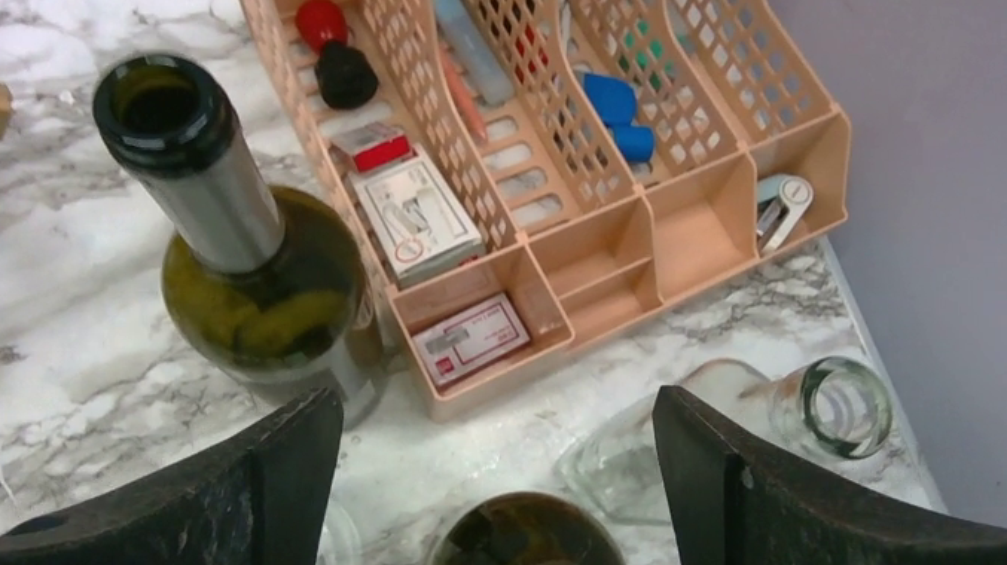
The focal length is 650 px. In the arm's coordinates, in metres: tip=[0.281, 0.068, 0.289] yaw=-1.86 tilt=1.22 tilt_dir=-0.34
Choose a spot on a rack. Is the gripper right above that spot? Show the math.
Rack: pixel (618, 237)
Going straight down, the gripper lands at: (461, 497)
Gap right in the picture ≈ 0.097 m
Gap up in the picture ≈ 0.165 m
Picture right, in the arm's axes = (cos(yaw), sin(yaw)) = (cos(-1.86), sin(-1.86)) = (-0.285, -0.958)
Picture up, in the arm's axes = (-sin(yaw), cos(yaw)) = (0.958, -0.285)
Move = gap right * picture right + gap up * picture up = 0.097 * (-0.285, -0.958) + 0.165 * (0.958, -0.285) = (0.130, -0.140) m
Target = tip + move = (0.281, 0.068) + (0.130, -0.140) = (0.411, -0.072) m
Distance to move = sqrt(0.130^2 + (-0.140)^2) = 0.191 m
Lined up (within 0.02 m)? 0.191 >= 0.02, so no
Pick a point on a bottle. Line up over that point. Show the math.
Bottle: pixel (262, 274)
Going straight down, the gripper lands at: (461, 497)
Gap right in the picture ≈ -0.073 m
Gap up in the picture ≈ 0.053 m
Picture right, in the arm's axes = (cos(yaw), sin(yaw)) = (cos(-1.86), sin(-1.86)) = (-0.285, -0.958)
Picture up, in the arm's axes = (-sin(yaw), cos(yaw)) = (0.958, -0.285)
Move = gap right * picture right + gap up * picture up = -0.073 * (-0.285, -0.958) + 0.053 * (0.958, -0.285) = (0.072, 0.055) m
Target = tip + move = (0.281, 0.068) + (0.072, 0.055) = (0.353, 0.123) m
Distance to move = sqrt(0.072^2 + 0.055^2) = 0.091 m
Already lined up (within 0.02 m)? 0.091 >= 0.02, so no
